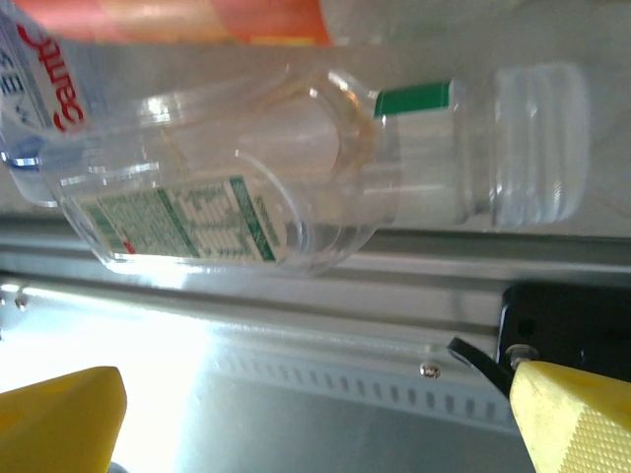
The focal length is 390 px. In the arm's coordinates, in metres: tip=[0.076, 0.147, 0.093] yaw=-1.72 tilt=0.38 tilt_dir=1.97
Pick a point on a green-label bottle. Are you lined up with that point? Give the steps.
Green-label bottle: pixel (297, 197)
Spot straight below the gripper: (384, 199)
Error right in the picture ~ -0.016 m
Error up in the picture ~ 0.032 m
Picture right, in the arm's axes = (cos(yaw), sin(yaw)) = (cos(-1.72), sin(-1.72)) = (-0.149, -0.989)
Picture up, in the arm's axes = (-sin(yaw), cos(yaw)) = (0.989, -0.149)
Move = error right * picture right + error up * picture up = -0.016 * (-0.149, -0.989) + 0.032 * (0.989, -0.149) = (0.034, 0.011) m
Goal = tip + move = (0.076, 0.147) + (0.034, 0.011) = (0.110, 0.158) m
Distance to move = sqrt(0.034**2 + 0.011**2) = 0.036 m
Lined up (within 0.02 m)? 0.036 >= 0.02, so no
